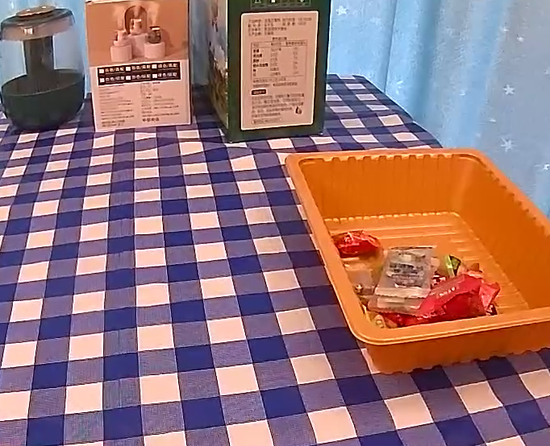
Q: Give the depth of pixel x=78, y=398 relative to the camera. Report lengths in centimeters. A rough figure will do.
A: ~41 centimetres
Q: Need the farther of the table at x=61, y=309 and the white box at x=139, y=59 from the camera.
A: The white box
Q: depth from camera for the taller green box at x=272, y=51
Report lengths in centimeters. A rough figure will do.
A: ~72 centimetres
